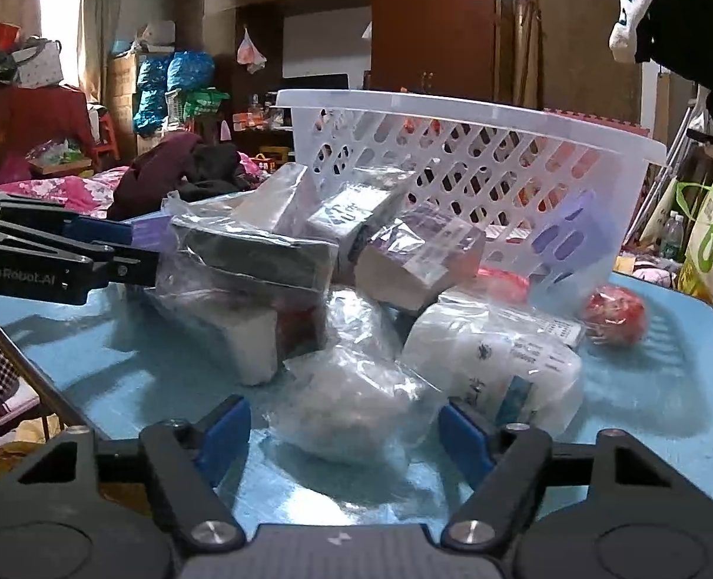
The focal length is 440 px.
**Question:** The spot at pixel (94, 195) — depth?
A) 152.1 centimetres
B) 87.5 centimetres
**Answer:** A)

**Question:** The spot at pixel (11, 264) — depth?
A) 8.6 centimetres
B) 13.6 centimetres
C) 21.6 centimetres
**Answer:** B)

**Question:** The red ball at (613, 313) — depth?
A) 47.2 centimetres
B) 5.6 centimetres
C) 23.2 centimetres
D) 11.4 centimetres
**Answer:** C)

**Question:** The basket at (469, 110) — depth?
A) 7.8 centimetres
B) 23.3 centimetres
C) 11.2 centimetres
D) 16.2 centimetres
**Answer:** B)

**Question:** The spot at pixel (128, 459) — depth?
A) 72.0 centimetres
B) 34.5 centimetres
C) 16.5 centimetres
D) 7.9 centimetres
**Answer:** D)

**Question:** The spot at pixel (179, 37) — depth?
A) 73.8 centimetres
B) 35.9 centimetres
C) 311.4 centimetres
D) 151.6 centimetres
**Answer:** C)

